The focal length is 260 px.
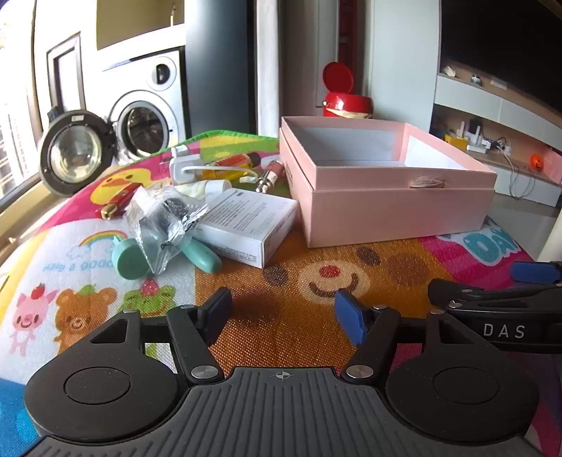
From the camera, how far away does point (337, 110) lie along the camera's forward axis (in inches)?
44.33

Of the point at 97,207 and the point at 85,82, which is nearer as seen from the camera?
the point at 97,207

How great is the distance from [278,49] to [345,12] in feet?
2.865

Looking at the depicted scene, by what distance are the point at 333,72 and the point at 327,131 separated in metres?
1.120

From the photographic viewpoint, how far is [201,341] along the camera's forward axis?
0.250 feet

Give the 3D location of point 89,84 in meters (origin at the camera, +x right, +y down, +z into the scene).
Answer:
(-1.202, -0.920, 1.118)

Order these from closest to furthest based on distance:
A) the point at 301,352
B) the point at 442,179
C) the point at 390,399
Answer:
the point at 390,399
the point at 301,352
the point at 442,179

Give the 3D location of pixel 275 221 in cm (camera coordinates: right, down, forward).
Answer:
(-0.4, -0.8, 20.1)

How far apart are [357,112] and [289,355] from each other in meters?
1.199

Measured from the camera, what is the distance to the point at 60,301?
148 millimetres

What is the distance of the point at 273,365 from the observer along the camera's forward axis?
5.13 inches

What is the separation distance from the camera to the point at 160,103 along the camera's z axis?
1.144 meters

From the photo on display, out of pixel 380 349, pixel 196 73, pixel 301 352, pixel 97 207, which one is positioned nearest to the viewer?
pixel 380 349

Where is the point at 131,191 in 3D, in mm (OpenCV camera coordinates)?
(-187, -50, 288)

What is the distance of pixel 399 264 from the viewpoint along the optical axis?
197 millimetres

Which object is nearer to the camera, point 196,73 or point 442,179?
point 442,179

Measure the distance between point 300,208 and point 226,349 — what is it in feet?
0.458

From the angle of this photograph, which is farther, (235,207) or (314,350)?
(235,207)

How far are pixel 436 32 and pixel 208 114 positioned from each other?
4.865 feet

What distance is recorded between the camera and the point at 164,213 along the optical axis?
0.527 ft

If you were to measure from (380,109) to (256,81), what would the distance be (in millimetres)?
839

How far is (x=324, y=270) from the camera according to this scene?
0.632 feet

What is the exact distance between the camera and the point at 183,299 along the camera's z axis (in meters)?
0.168
